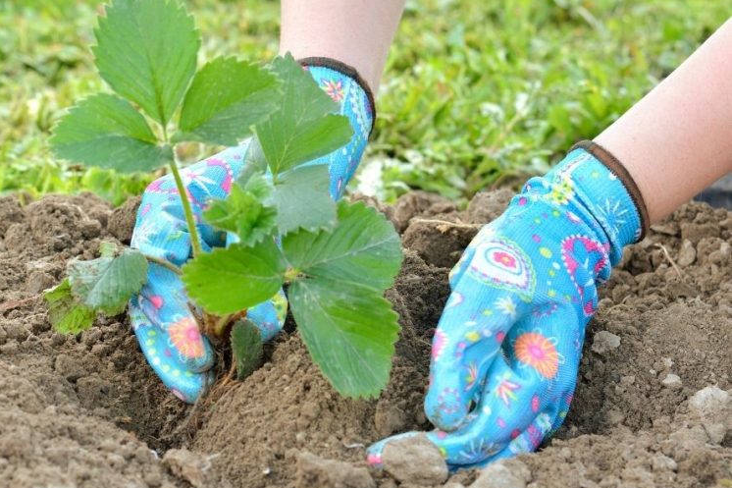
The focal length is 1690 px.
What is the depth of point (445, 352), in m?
0.842
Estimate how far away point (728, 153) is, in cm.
95.9
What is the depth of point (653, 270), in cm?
106.0
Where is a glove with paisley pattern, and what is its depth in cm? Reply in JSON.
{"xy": [527, 309], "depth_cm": 88.1}
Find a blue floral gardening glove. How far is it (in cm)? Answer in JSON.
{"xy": [173, 241], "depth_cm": 91.3}
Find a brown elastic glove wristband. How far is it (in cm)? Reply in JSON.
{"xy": [621, 177], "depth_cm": 93.9}
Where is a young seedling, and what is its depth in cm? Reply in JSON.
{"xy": [253, 209], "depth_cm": 80.2}
